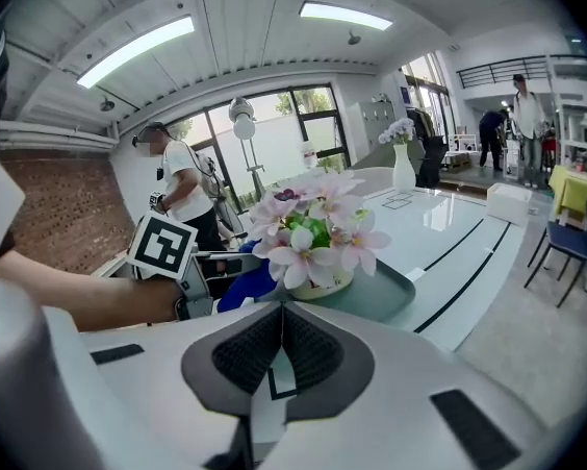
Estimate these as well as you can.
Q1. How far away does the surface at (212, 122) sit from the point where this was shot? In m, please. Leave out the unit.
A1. 2.26

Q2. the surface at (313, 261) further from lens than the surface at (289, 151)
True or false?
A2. False.

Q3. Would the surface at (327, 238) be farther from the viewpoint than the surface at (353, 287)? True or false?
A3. False.

